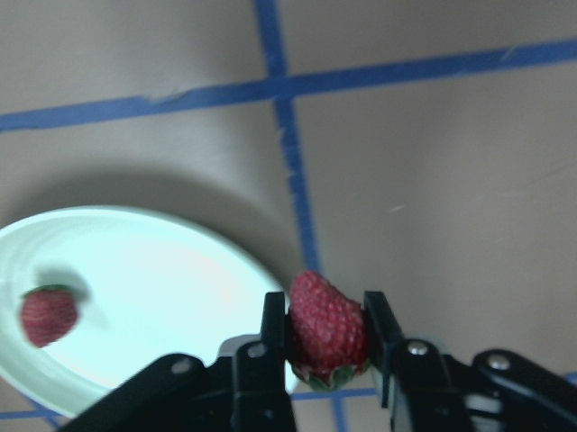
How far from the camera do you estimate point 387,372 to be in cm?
11.9

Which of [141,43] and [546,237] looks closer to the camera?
[141,43]

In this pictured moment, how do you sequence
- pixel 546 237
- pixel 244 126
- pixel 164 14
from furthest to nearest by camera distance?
pixel 546 237 > pixel 244 126 > pixel 164 14

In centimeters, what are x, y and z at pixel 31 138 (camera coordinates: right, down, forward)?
(-13.0, -3.8, 20.6)

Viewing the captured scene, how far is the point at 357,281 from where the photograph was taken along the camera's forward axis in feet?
0.82

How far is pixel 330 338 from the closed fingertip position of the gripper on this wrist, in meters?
0.03

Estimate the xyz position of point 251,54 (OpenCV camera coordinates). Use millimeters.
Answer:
(-19, -70, 183)

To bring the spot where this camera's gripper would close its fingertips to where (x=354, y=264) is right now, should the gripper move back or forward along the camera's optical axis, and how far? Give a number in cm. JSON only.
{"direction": "forward", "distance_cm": 8.5}

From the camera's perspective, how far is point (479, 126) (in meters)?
0.20

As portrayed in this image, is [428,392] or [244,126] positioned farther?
[244,126]

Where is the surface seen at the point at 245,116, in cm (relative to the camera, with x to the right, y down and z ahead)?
(-2.4, -4.6, 19.8)

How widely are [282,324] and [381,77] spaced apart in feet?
0.39

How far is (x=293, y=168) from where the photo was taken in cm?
21.3

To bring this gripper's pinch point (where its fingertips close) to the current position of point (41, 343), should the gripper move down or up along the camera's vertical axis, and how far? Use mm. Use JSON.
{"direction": "down", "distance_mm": 38}

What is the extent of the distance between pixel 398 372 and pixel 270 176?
13.0 cm

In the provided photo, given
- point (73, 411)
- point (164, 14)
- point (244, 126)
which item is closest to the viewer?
point (164, 14)

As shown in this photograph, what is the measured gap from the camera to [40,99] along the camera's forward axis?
0.20 m

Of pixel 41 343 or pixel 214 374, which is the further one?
pixel 41 343

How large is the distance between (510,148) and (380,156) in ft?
0.21

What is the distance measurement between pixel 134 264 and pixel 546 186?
0.23 metres

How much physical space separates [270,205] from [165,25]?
0.10 m

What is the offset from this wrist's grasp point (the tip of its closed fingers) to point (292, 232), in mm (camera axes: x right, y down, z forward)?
(-13, -29, 74)

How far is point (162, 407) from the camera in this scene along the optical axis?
3.70 inches

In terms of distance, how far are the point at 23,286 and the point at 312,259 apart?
17.2 centimetres

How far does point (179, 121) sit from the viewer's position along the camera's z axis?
0.657 feet

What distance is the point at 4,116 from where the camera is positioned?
0.657 feet

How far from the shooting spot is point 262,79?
7.45 inches
